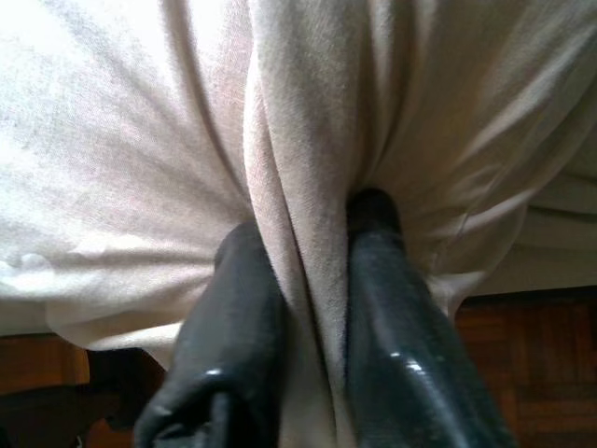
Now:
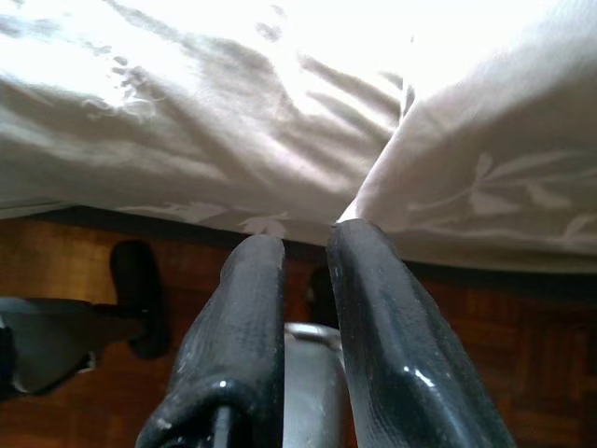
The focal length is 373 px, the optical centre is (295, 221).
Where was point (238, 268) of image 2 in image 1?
on the gripper
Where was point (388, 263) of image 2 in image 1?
on the gripper
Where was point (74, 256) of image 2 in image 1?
hidden
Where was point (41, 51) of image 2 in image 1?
out of view
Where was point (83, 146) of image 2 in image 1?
out of view
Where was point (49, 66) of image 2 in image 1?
out of view
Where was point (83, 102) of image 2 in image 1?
out of view
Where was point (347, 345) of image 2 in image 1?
on the gripper
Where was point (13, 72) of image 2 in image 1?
out of view
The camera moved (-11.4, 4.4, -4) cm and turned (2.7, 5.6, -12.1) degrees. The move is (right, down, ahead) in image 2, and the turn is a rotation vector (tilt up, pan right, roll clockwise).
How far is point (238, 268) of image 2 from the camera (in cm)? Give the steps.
Same point in image 1: it moves with the camera, so can't triangulate
Estimated depth ≈ 7.4 cm
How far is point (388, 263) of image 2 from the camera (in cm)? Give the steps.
Same point in image 1: it moves with the camera, so can't triangulate
Estimated depth ≈ 7.3 cm
